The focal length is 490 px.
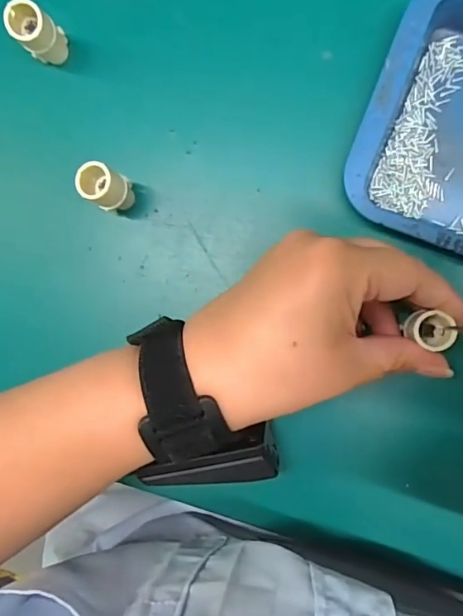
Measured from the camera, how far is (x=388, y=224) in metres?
0.243

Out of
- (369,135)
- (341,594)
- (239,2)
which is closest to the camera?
(341,594)

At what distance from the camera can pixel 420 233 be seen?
0.241 meters

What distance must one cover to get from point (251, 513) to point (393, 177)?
0.661 feet

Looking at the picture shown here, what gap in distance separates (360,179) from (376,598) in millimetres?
186

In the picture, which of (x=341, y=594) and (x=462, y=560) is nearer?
(x=341, y=594)

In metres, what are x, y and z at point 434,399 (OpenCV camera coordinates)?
(0.113, 0.051, 0.277)

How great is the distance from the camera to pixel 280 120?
272 millimetres

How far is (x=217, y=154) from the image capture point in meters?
0.276

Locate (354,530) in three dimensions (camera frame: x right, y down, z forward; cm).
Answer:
(7.0, 12.8, 28.2)

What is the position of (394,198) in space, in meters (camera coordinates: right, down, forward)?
(0.084, -0.056, 0.257)

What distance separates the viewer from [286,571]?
0.669 ft

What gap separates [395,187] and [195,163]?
10.8 cm

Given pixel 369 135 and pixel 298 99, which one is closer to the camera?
pixel 369 135

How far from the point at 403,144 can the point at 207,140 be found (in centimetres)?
10.5

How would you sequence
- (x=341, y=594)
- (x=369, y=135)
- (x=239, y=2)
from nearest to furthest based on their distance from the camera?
(x=341, y=594) < (x=369, y=135) < (x=239, y=2)

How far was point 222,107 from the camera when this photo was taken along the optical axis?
0.275 meters

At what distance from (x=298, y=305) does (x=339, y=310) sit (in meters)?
0.017

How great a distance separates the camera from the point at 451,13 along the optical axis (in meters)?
0.243

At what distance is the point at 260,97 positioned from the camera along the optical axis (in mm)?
273

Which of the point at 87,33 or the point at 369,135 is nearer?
the point at 369,135

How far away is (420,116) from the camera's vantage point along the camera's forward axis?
0.258 metres

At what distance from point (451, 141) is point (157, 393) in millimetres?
196
